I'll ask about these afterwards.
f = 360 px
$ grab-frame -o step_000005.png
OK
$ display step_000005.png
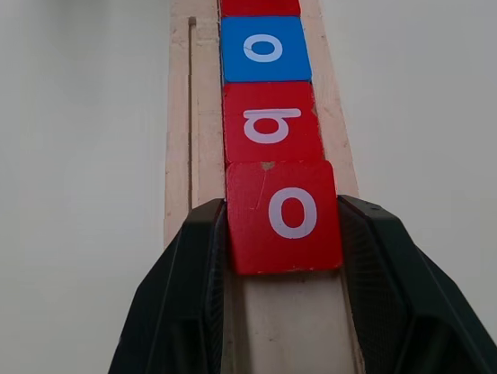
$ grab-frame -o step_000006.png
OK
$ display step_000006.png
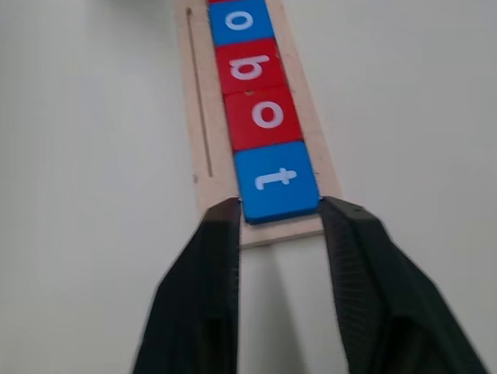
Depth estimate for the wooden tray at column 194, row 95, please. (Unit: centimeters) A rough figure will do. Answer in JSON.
{"answer_cm": 17}

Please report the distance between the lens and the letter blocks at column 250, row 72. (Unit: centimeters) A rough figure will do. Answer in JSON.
{"answer_cm": 17}

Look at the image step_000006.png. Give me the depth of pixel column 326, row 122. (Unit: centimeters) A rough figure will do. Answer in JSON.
{"answer_cm": 17}

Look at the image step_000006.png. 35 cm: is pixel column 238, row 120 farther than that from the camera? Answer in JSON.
{"answer": false}

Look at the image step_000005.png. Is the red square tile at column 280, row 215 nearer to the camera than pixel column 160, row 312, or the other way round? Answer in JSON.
{"answer": "pixel column 160, row 312"}

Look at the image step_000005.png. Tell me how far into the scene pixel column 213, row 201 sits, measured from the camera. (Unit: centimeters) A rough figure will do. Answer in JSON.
{"answer_cm": 10}

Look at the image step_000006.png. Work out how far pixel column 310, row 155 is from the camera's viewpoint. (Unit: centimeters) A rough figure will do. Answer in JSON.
{"answer_cm": 16}

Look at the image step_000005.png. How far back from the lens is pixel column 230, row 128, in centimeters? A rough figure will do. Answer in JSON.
{"answer_cm": 11}

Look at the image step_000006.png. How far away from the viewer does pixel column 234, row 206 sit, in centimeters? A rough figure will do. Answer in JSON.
{"answer_cm": 9}

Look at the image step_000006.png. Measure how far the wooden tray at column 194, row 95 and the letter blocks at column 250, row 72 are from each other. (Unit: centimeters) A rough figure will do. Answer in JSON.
{"answer_cm": 3}

